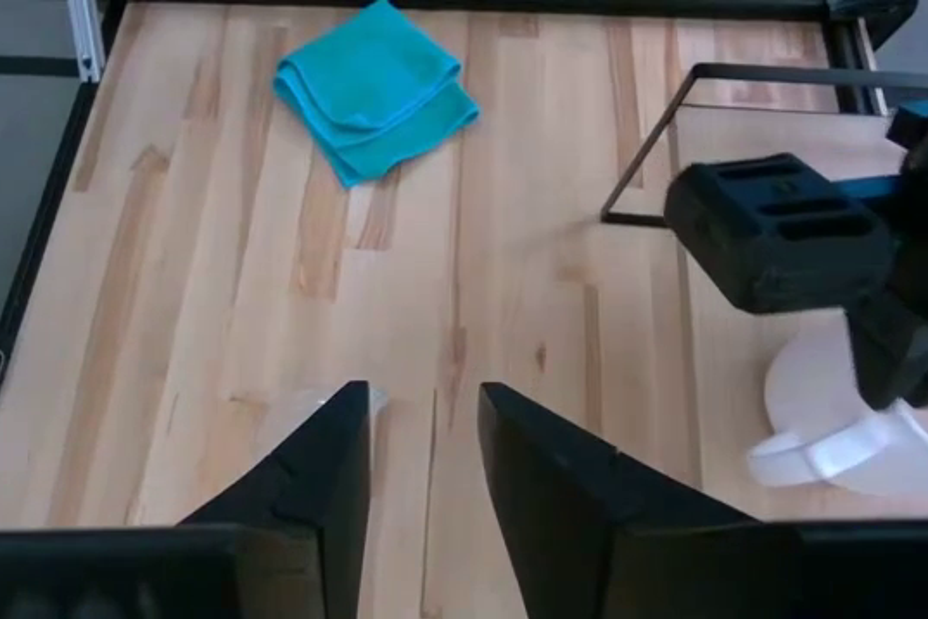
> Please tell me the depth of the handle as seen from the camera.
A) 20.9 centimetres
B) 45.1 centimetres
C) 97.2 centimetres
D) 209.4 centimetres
A)
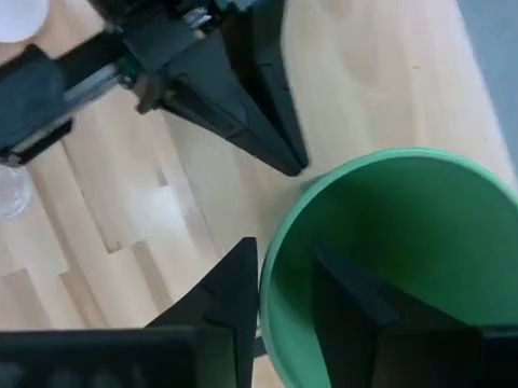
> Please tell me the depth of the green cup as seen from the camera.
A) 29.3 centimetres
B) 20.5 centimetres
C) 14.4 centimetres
C)
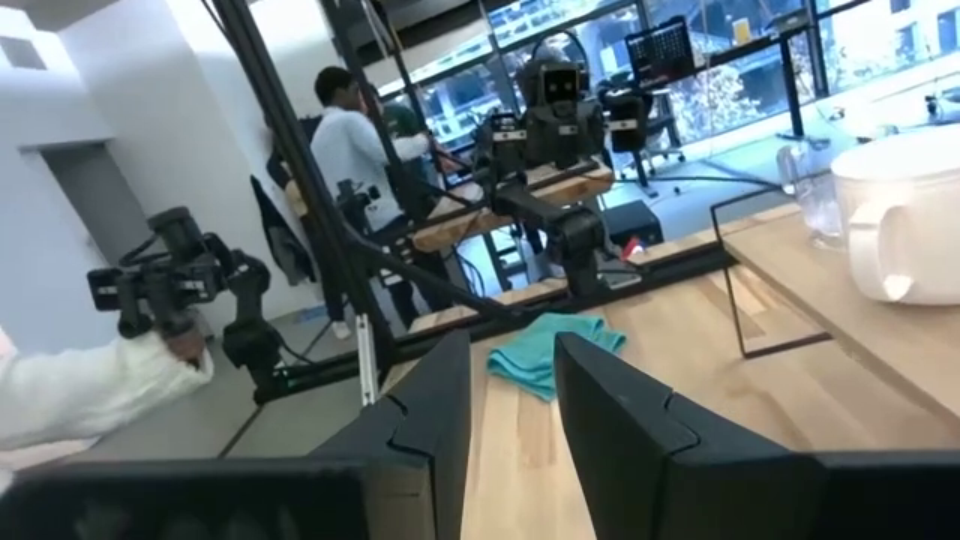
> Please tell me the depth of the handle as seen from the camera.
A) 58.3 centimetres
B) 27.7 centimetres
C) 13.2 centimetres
B)
